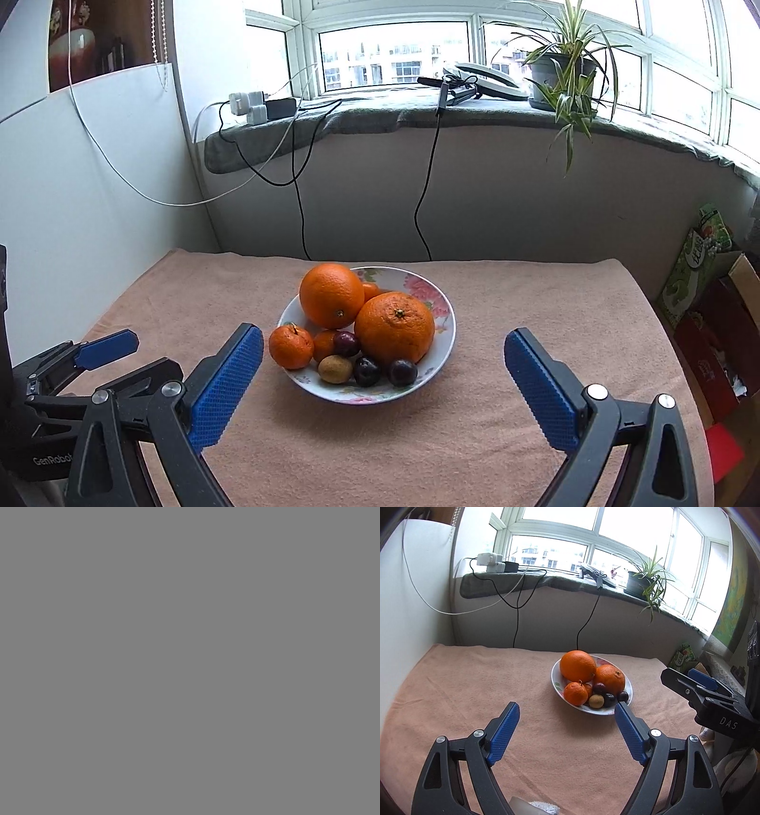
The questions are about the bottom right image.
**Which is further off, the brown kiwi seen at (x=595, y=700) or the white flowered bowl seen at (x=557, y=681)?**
The white flowered bowl.

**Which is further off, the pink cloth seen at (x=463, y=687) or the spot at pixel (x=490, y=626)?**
The spot at pixel (x=490, y=626).

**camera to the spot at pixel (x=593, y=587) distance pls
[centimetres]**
About 45.1 cm.

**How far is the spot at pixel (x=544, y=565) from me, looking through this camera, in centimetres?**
About 102.7 cm.

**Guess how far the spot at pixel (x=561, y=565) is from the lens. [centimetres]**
About 105.0 cm.

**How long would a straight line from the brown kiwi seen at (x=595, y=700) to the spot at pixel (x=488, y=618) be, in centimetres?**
About 44.0 cm.

